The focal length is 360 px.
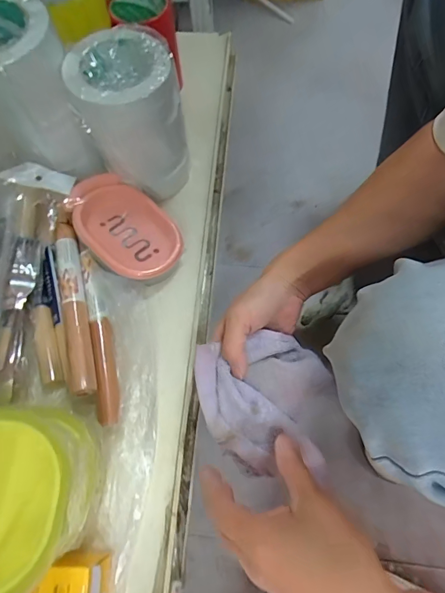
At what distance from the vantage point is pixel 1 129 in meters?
0.41

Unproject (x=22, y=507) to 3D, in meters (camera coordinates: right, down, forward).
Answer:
(-0.167, 0.176, 0.304)

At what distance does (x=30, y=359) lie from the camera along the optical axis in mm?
422

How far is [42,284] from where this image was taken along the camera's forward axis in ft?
1.45

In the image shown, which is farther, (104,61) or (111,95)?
(104,61)

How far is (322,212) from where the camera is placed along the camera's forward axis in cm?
67.9

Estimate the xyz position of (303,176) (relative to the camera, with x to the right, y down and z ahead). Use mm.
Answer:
(163, -243, 738)

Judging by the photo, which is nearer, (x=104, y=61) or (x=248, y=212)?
(x=104, y=61)

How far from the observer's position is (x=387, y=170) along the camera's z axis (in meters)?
0.33

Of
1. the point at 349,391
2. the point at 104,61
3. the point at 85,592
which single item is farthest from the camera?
the point at 104,61

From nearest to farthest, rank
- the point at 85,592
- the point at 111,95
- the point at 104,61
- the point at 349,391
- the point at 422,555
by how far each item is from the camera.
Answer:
the point at 349,391 → the point at 85,592 → the point at 111,95 → the point at 104,61 → the point at 422,555

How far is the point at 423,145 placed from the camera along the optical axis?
308mm

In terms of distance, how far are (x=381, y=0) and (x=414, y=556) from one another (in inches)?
44.32

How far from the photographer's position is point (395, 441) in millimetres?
209

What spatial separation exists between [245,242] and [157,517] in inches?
17.48

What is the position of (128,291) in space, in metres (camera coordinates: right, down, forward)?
(-0.110, -0.006, 0.425)

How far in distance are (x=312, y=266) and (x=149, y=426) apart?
0.778 feet

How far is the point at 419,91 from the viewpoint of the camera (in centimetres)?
40.3

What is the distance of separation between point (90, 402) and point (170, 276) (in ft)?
0.57

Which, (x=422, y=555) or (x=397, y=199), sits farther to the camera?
(x=422, y=555)

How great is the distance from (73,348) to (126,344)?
5.6 centimetres

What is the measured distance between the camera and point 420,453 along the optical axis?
203mm

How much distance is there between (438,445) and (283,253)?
0.723 feet
